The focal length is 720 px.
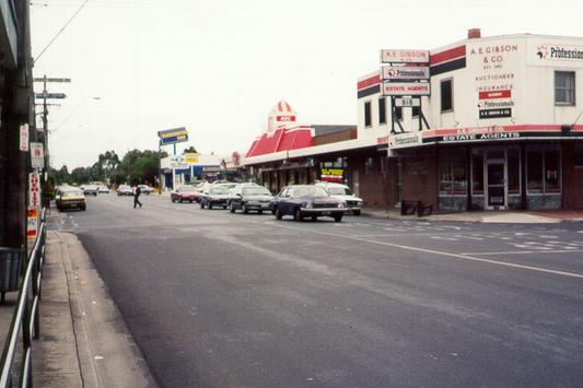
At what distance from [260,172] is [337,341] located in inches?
2321

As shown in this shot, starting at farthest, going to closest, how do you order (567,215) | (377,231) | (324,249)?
(567,215), (377,231), (324,249)

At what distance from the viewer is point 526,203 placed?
106 feet

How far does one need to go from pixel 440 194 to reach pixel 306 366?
96.4 ft

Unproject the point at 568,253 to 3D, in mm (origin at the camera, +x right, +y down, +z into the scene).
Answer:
(6263, 1337, 16128)

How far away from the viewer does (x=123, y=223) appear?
2969 centimetres

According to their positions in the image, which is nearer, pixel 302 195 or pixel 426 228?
pixel 426 228

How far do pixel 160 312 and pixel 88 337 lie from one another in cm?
144

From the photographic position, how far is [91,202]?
65.2 meters

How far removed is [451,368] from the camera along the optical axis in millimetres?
6515

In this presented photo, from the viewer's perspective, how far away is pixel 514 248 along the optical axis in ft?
56.7

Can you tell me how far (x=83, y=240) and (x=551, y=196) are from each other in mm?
21341

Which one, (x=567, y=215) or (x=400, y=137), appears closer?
(x=567, y=215)

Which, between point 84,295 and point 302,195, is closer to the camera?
point 84,295

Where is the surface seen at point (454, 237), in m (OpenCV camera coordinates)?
(4.70, 1.26, 20.60)

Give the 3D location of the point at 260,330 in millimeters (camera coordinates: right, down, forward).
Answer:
(-354, 1583, 8276)

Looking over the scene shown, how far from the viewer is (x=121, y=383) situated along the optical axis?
644cm

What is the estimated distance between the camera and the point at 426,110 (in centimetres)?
3625

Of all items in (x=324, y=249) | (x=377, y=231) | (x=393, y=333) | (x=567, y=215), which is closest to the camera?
(x=393, y=333)

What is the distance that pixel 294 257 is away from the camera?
51.2 ft

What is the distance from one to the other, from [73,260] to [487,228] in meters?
14.4

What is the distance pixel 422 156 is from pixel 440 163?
1.49m

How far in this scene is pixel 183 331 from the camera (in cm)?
834
